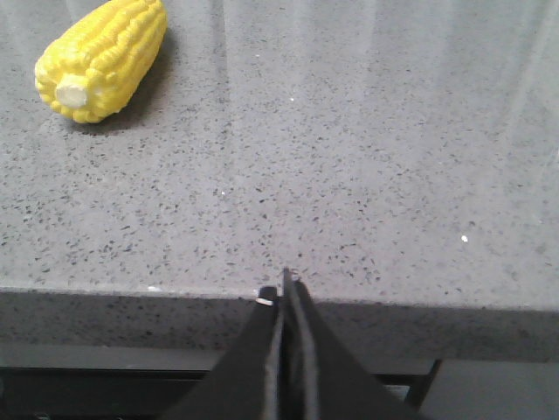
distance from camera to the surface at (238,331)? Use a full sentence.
From the viewpoint of this photo, the surface at (238,331) is 6.8 in away.

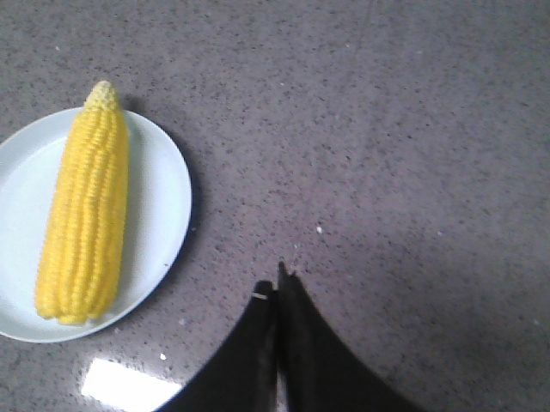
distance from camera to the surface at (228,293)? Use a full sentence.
From the viewpoint of this photo, the surface at (228,293) is 11.9 in away.

